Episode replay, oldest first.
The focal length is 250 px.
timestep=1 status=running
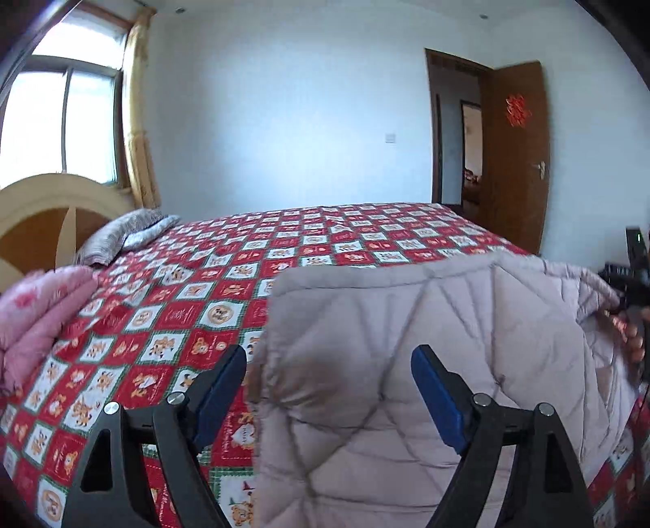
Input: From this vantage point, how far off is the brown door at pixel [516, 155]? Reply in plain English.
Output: The brown door at pixel [516, 155] sits 164 cm from the camera.
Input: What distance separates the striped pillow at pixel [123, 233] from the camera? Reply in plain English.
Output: The distance between the lens and the striped pillow at pixel [123, 233] is 89 cm.
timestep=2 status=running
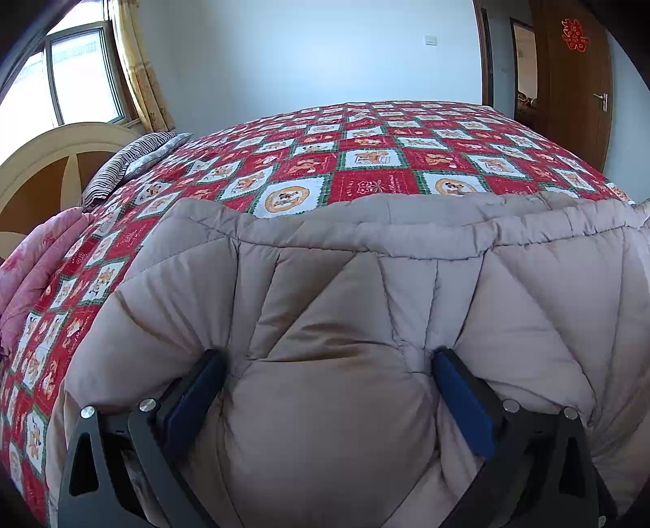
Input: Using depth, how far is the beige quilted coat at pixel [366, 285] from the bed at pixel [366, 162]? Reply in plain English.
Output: The beige quilted coat at pixel [366, 285] and the bed at pixel [366, 162] sit about 26 cm from each other.
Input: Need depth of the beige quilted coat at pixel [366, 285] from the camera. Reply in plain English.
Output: From the lens, the beige quilted coat at pixel [366, 285] is about 10 cm away.
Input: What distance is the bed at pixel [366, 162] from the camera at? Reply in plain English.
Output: The bed at pixel [366, 162] has a depth from the camera of 31 cm.
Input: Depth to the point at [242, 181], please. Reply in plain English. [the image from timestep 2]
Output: The estimated depth of the point at [242, 181] from the camera is 36 cm.
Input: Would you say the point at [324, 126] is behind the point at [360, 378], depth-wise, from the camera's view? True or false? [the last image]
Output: true
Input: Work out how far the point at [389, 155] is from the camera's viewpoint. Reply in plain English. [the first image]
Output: From where the picture was taken, the point at [389, 155] is about 198 cm away.
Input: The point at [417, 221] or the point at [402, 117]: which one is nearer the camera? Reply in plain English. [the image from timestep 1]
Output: Measured from the camera, the closer of the point at [417, 221] and the point at [402, 117] is the point at [417, 221].
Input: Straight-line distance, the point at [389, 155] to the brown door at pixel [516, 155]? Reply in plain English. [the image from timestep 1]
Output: The straight-line distance between the point at [389, 155] and the brown door at pixel [516, 155] is 128 cm.
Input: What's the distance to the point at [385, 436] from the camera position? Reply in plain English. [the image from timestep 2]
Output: The distance from the camera to the point at [385, 436] is 7 cm.
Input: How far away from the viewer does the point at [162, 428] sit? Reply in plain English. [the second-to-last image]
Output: The camera is separated from the point at [162, 428] by 5 cm.
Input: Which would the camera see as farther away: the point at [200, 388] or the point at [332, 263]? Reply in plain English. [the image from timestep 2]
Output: Comparing how far the point at [200, 388] and the point at [332, 263] are from the camera, the farther is the point at [332, 263].
